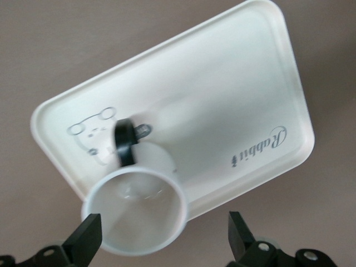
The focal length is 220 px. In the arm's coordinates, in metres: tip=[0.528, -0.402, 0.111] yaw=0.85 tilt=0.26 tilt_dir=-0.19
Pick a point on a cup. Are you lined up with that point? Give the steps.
Cup: pixel (136, 214)
Spot straight below the gripper: (158, 155)
Offset right in the image ≈ -0.032 m
Offset up in the image ≈ -0.062 m
Image right, in the arm's axes = (cos(yaw), sin(yaw)) = (cos(0.85), sin(0.85)) = (0.660, 0.751)
Image up, in the arm's axes = (-sin(yaw), cos(yaw)) = (-0.751, 0.660)
Move = offset right * image right + offset up * image up = -0.032 * (0.660, 0.751) + (-0.062) * (-0.751, 0.660) = (0.025, -0.065) m
Target = tip + move = (0.528, -0.402) + (0.025, -0.065) = (0.553, -0.467) m
Length of the move = sqrt(0.025^2 + (-0.065)^2) = 0.070 m
Lined up (within 0.02 m)? 0.070 >= 0.02, so no
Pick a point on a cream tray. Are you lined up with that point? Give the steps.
Cream tray: pixel (233, 94)
Spot straight below the gripper: (158, 155)
Offset right in the image ≈ 0.097 m
Offset up in the image ≈ 0.075 m
Image right, in the arm's axes = (cos(yaw), sin(yaw)) = (cos(0.85), sin(0.85)) = (0.660, 0.751)
Image up, in the arm's axes = (-sin(yaw), cos(yaw)) = (-0.751, 0.660)
Move = offset right * image right + offset up * image up = 0.097 * (0.660, 0.751) + 0.075 * (-0.751, 0.660) = (0.008, 0.122) m
Target = tip + move = (0.528, -0.402) + (0.008, 0.122) = (0.536, -0.280) m
Length of the move = sqrt(0.008^2 + 0.122^2) = 0.122 m
Lined up (within 0.02 m)? 0.122 >= 0.02, so no
